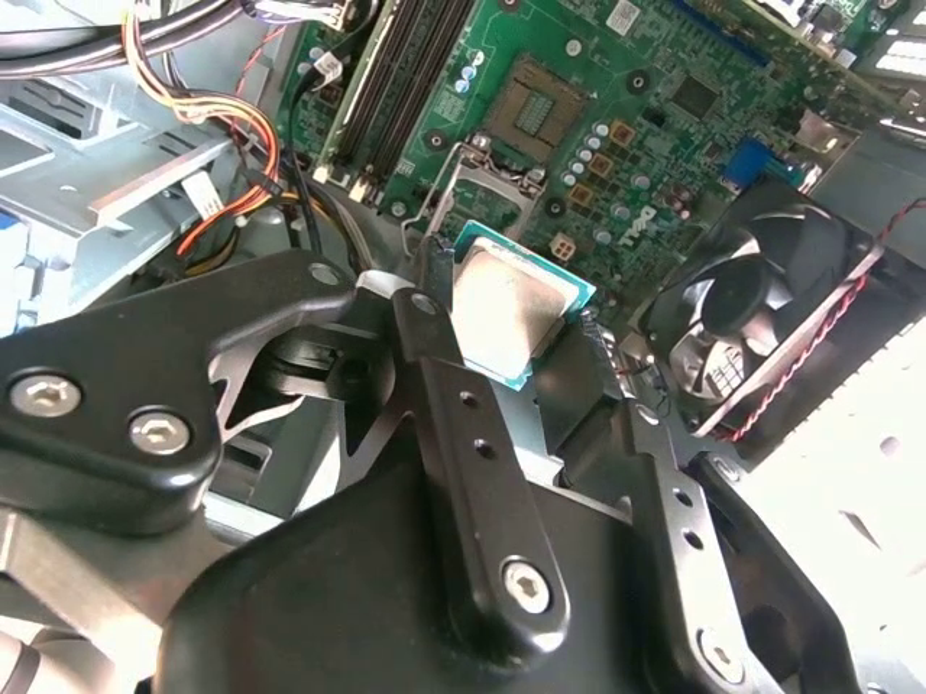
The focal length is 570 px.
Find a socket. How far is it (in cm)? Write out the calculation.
Location: (540, 107)
Endpoints: (515, 147), (555, 76)
Apparent size = sqrt((555 - 515)^2 + (147 - 76)^2) = 81 px
Actual size: about 4.0 cm
Distance from the camera = focal length * actual size / apparent size = 570 * 4.0 / 81 = 28.1 cm
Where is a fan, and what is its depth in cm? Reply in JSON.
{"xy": [753, 311], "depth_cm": 22.4}
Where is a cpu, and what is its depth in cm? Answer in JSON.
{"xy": [510, 308], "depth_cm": 14.9}
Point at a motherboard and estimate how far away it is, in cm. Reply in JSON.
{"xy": [637, 101], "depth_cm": 29.2}
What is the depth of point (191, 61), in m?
0.291
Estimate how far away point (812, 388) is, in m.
0.202
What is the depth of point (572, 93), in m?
0.289
